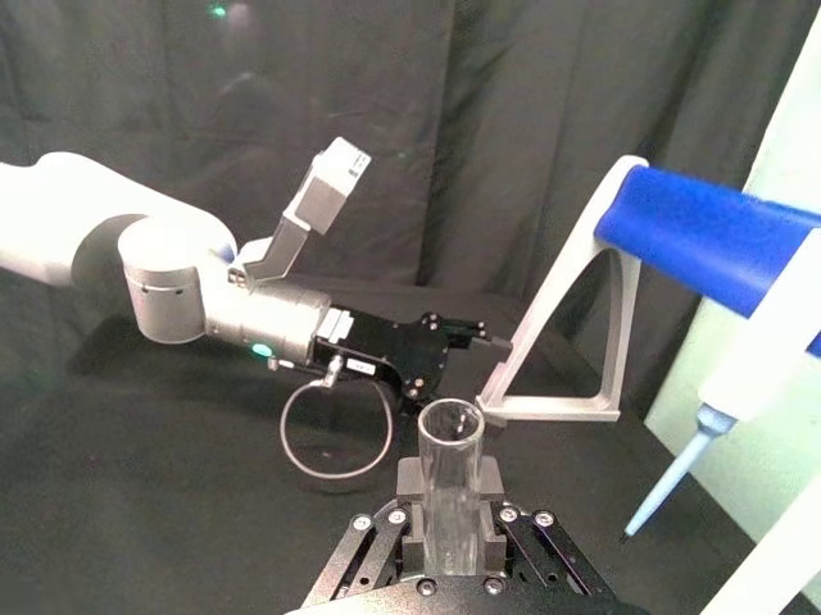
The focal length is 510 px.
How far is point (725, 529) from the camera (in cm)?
43.9
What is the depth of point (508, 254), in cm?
85.1
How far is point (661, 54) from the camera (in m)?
0.726
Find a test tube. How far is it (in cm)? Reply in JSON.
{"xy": [452, 423], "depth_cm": 16.4}
